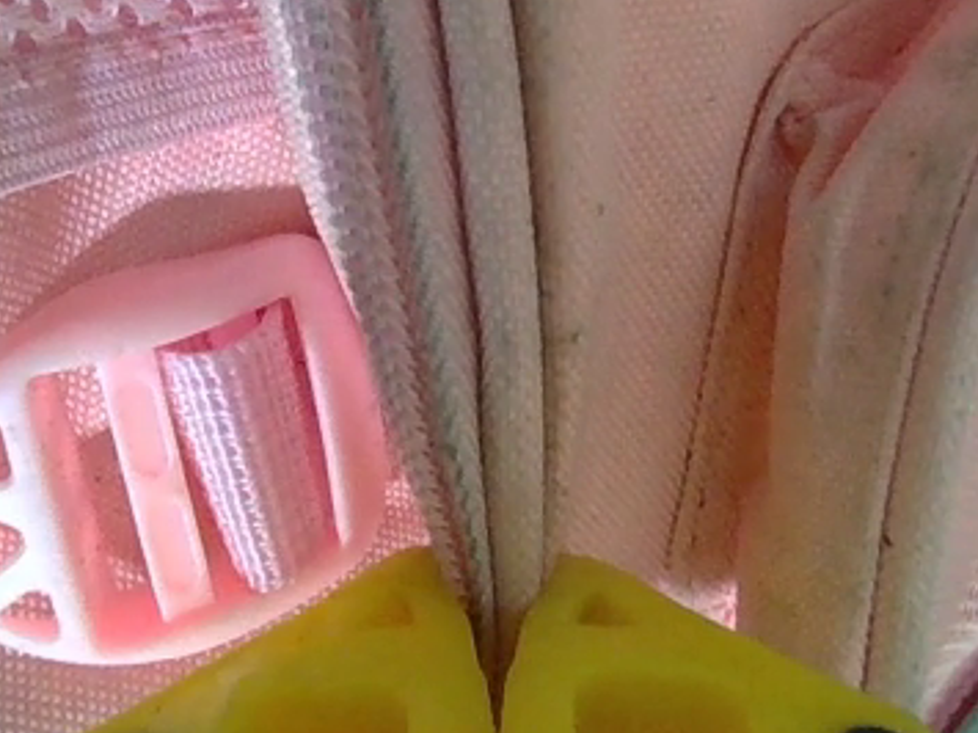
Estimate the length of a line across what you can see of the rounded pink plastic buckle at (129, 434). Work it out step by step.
Actual size ≈ 3.9 cm
Edges: (91, 282), (184, 654)
Apparent size = √((184 − 91)² + (654 − 282)²) = 383 px
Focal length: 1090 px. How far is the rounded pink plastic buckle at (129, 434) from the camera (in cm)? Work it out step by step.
Depth = focal length × actual size / apparent size = 1090 × 3.9 / 383 = 11.1 cm
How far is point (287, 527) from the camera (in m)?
0.11
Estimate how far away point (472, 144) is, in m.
0.08
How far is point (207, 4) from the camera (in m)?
0.10
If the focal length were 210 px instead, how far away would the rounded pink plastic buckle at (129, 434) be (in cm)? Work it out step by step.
Depth = focal length × actual size / apparent size = 210 × 3.9 / 383 = 2.1 cm
